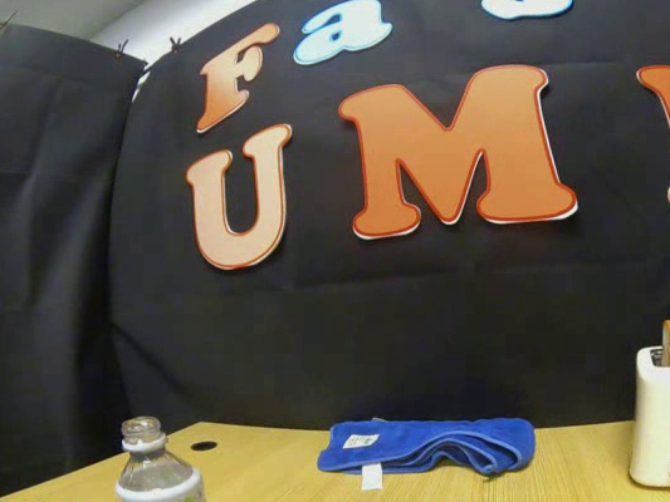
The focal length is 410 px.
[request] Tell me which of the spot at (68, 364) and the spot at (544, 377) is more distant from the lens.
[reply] Looking at the spot at (68, 364) and the spot at (544, 377), the one further back is the spot at (68, 364).
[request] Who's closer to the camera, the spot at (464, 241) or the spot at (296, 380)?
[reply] Depth-wise, of the spot at (464, 241) and the spot at (296, 380), the nearer is the spot at (464, 241).
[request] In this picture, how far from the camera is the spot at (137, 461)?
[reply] Along the camera's viewing axis, the spot at (137, 461) is 18.9 centimeters out.
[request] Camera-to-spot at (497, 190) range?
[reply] The depth of the spot at (497, 190) is 55.6 centimeters.
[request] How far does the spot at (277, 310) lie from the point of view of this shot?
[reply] The range from the camera to the spot at (277, 310) is 74.1 centimeters.
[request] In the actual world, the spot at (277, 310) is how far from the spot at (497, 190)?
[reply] A string stretched from the spot at (277, 310) to the spot at (497, 190) would measure 45.6 centimeters.
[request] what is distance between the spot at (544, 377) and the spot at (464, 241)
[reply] Taking depth into account, the spot at (544, 377) and the spot at (464, 241) are 26.4 centimeters apart.
